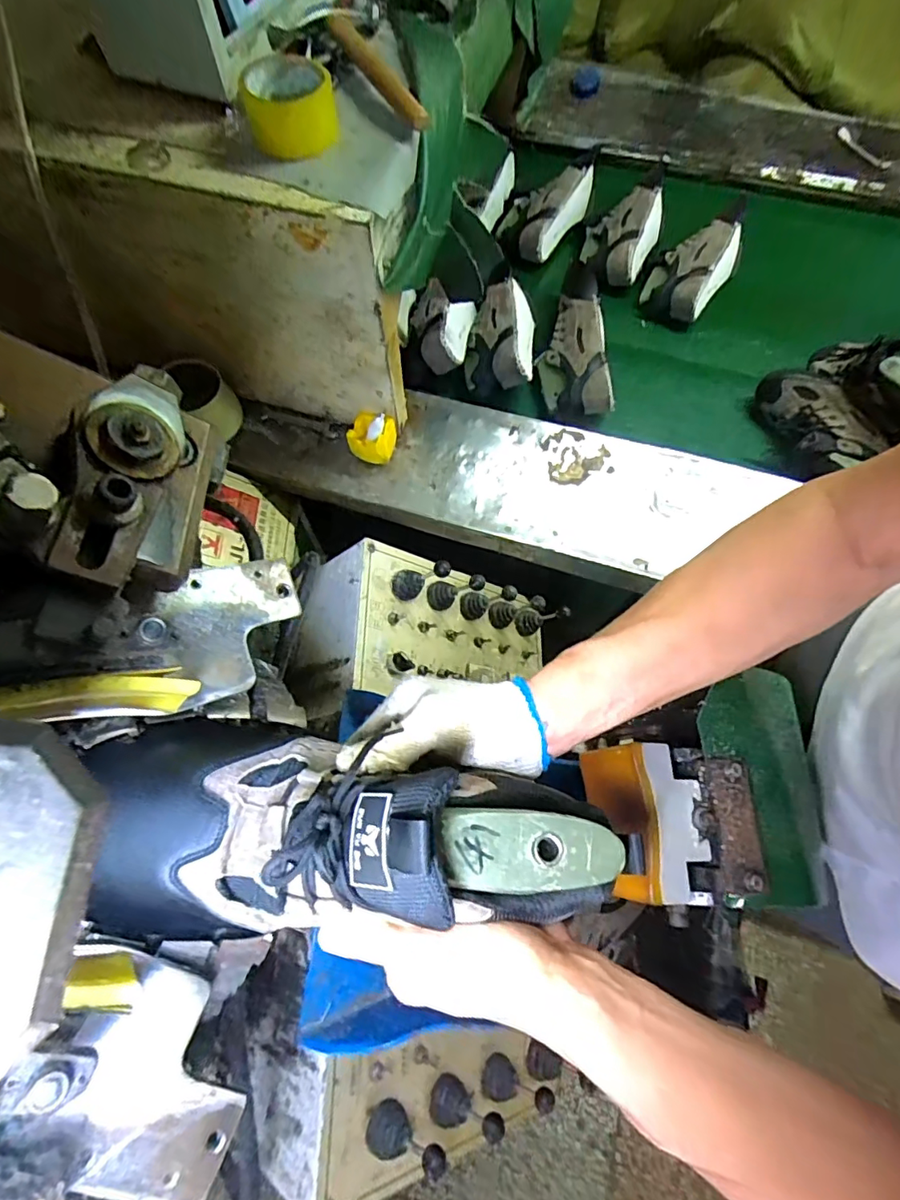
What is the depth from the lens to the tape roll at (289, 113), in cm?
57.2
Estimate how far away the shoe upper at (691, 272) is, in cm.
99.8
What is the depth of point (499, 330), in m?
0.896
